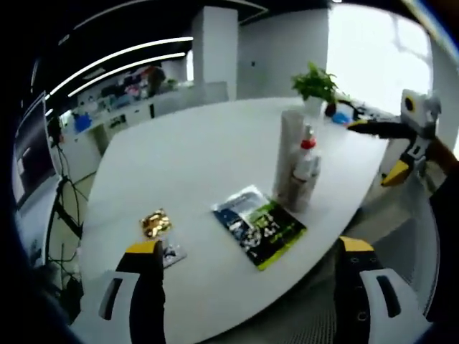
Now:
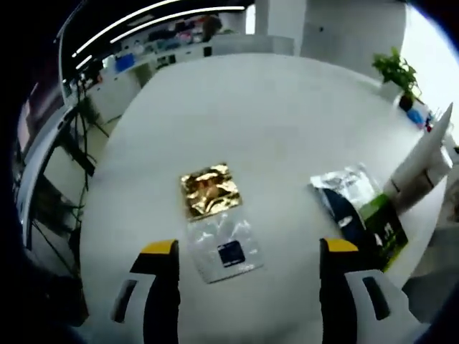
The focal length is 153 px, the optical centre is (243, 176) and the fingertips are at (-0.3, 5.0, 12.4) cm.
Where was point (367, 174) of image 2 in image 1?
[259, 191]
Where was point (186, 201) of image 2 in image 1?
[144, 232]
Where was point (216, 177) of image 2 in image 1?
[158, 217]
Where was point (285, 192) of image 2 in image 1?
[197, 217]
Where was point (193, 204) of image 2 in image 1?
[148, 233]
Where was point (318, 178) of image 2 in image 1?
[217, 204]
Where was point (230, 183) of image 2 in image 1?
[166, 218]
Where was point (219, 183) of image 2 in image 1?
[160, 219]
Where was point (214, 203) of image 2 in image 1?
[158, 231]
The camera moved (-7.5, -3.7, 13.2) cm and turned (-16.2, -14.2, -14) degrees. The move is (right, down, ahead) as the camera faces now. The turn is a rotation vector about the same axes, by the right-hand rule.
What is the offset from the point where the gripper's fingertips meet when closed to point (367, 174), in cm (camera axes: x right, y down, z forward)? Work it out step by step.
In image 1: (259, 191)
Lens distortion: too large to triangulate
Estimated depth ≈ 18.0 cm
Right of the camera ≈ 19.3 cm
Down from the camera ≈ -0.3 cm
Offset = (right, down, depth) − fingertips = (19.3, -0.3, 18.0) − (-0.3, 5.0, 12.4) = (19.6, -5.3, 5.6) cm
Would the fingertips close on that exact spot? no
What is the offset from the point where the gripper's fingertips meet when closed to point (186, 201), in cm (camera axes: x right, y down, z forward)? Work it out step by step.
In image 1: (144, 232)
Lens distortion: too large to triangulate
Estimated depth ≈ 16.2 cm
Right of the camera ≈ -6.4 cm
Down from the camera ≈ 2.9 cm
Offset = (right, down, depth) − fingertips = (-6.4, 2.9, 16.2) − (-0.3, 5.0, 12.4) = (-6.1, -2.1, 3.8) cm
Would the fingertips close on that exact spot? no
